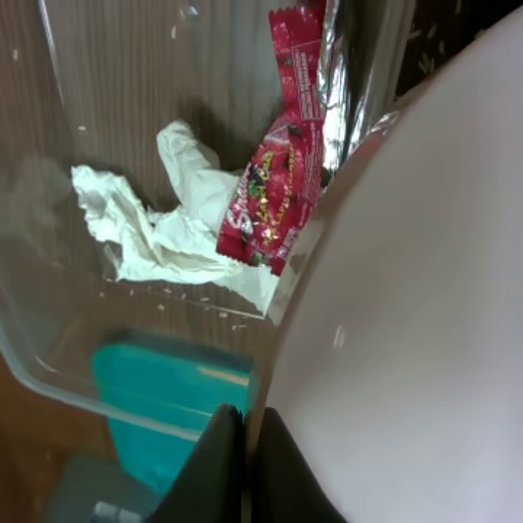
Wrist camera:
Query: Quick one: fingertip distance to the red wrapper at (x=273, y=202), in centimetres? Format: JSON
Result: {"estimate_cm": 16.6}
